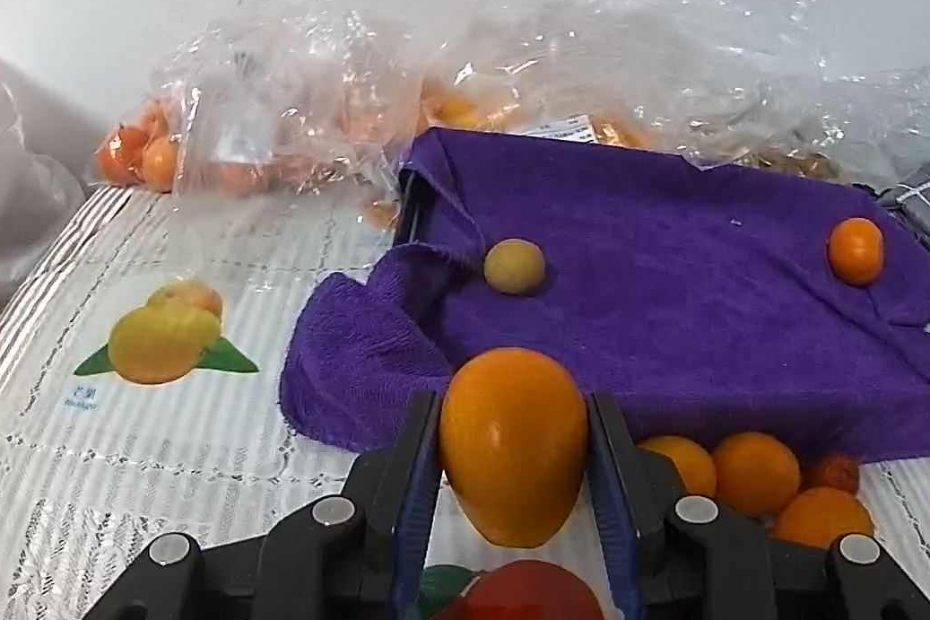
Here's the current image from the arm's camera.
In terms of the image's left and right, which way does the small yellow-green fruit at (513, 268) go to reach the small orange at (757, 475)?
Right.
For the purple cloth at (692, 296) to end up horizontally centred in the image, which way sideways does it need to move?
Left.
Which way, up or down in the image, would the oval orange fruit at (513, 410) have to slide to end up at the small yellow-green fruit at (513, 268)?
Up.
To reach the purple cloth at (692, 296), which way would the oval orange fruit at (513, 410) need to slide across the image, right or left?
Right.
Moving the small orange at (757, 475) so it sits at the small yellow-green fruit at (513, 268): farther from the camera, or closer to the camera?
Farther.
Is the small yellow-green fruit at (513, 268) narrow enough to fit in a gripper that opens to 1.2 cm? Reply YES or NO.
NO.
